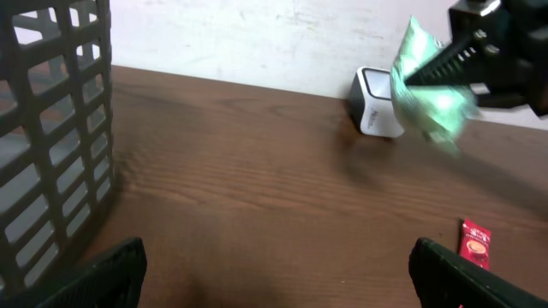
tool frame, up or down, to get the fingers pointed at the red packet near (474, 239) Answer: For pointing at the red packet near (474, 239), the required vertical shift in the gripper's own frame is down.
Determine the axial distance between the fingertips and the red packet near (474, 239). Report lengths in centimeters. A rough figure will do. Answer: About 18 cm.
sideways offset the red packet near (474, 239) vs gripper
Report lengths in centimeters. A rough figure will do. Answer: 24 cm to the right to line up with the red packet near (474, 239).
